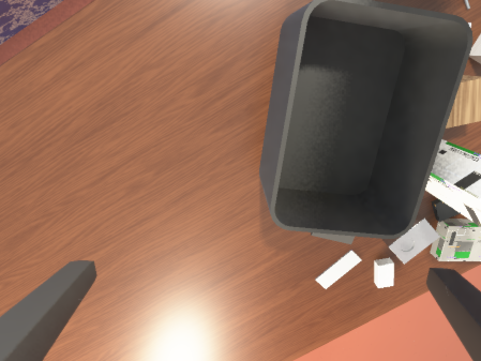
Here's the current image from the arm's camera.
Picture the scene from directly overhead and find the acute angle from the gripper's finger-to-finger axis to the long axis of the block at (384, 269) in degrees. 82
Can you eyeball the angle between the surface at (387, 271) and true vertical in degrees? 89
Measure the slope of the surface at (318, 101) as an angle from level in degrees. 0
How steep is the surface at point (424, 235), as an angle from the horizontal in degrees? 0
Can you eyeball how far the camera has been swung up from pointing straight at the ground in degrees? 20
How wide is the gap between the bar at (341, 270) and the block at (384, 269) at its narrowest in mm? 24
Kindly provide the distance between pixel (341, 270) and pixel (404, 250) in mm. 110
